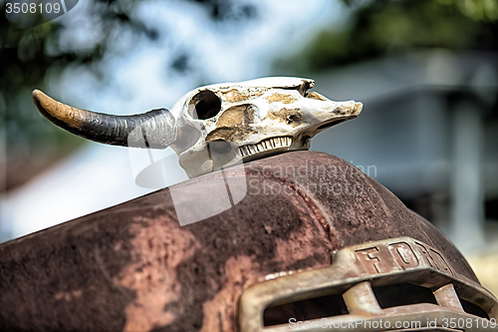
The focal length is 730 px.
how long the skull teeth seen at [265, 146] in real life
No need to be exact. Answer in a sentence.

The longest side of the skull teeth seen at [265, 146] is approximately 0.1 m.

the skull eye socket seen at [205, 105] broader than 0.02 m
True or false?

true

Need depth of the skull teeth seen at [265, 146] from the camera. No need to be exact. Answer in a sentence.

The depth at the skull teeth seen at [265, 146] is 1.4 m.

